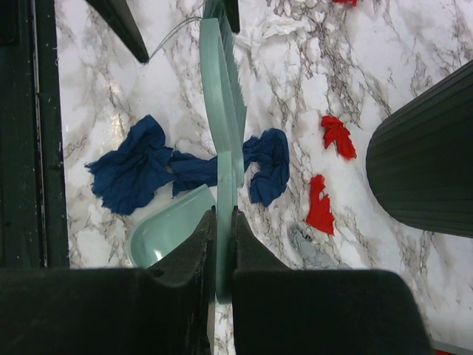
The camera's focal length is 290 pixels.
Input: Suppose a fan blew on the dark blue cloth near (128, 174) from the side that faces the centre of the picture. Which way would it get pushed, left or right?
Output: Left.
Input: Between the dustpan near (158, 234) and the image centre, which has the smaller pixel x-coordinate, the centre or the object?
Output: The object.
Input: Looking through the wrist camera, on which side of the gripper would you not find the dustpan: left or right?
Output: Right.
